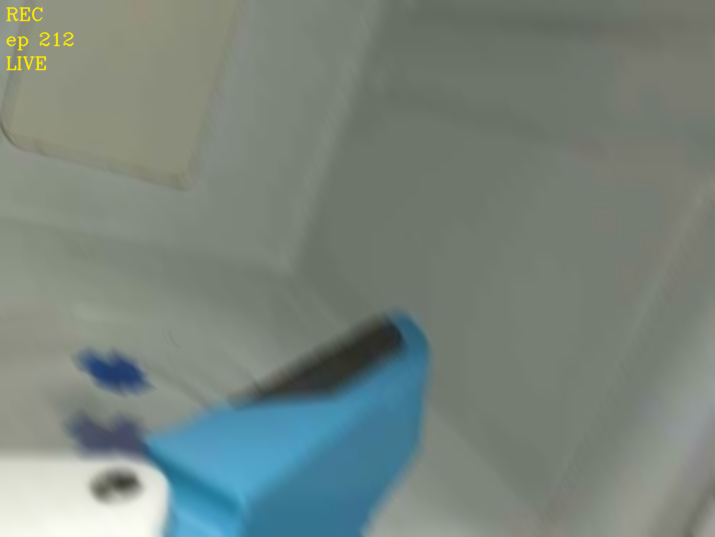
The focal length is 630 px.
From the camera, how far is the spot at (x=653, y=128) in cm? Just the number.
21.6
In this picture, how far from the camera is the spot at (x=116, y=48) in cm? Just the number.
34.1
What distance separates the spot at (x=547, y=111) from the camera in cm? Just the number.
25.5
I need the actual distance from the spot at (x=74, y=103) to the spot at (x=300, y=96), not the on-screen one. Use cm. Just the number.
13.0
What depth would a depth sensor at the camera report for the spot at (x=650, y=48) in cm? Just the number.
22.4
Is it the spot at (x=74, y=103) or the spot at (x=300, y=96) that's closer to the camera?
spot at (x=74, y=103)
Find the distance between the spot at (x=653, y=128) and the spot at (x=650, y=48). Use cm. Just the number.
3.0
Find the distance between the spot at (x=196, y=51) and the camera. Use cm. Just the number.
36.0
